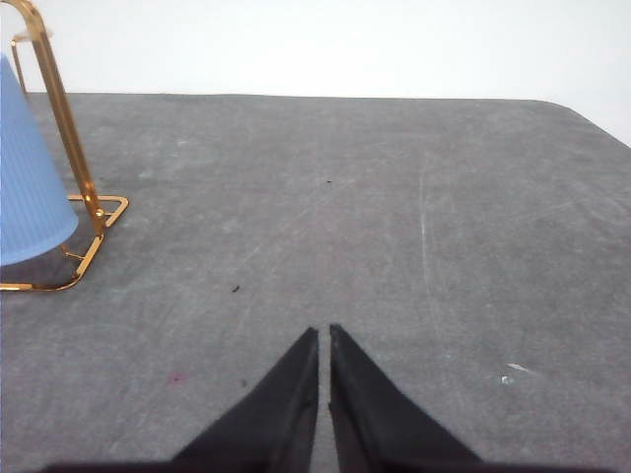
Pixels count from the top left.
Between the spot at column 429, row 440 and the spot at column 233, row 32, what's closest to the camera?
The spot at column 429, row 440 is the nearer one.
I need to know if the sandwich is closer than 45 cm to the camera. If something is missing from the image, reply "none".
none
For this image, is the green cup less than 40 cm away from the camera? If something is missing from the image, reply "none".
none
